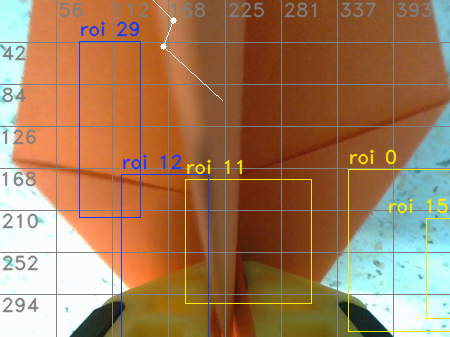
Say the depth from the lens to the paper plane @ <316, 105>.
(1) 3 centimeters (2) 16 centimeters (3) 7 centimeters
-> 3
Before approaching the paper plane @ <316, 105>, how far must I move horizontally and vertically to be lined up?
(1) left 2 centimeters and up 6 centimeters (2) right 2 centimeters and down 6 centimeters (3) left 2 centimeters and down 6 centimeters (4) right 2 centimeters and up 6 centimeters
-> 4
